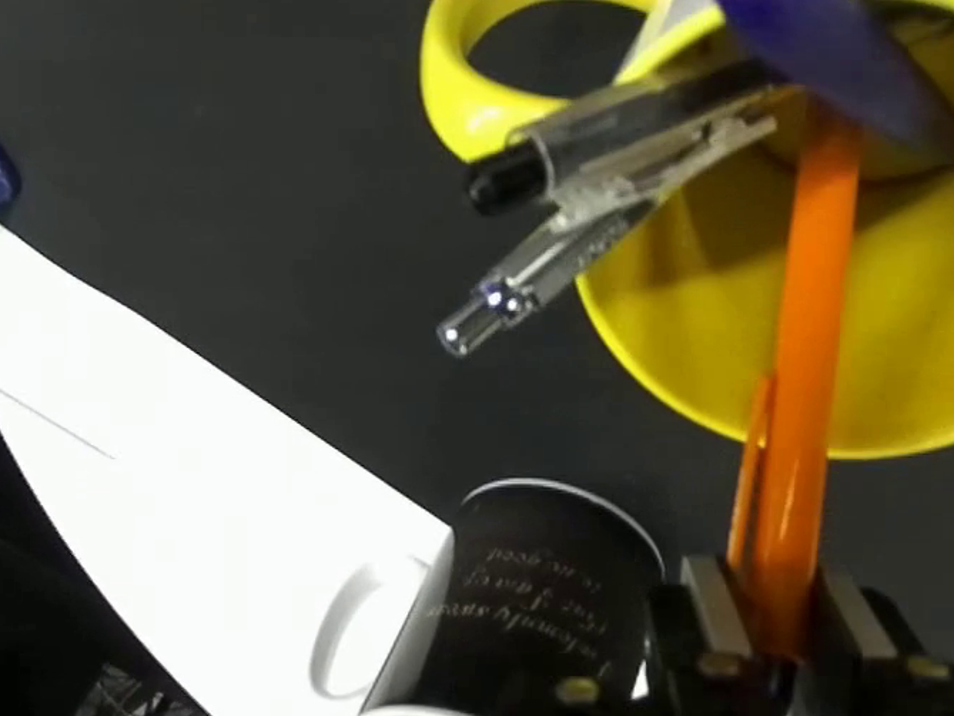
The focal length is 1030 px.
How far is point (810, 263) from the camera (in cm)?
16.0
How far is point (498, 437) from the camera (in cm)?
36.1
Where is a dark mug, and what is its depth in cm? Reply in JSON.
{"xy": [528, 609], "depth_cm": 33.7}
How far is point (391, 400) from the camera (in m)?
0.362
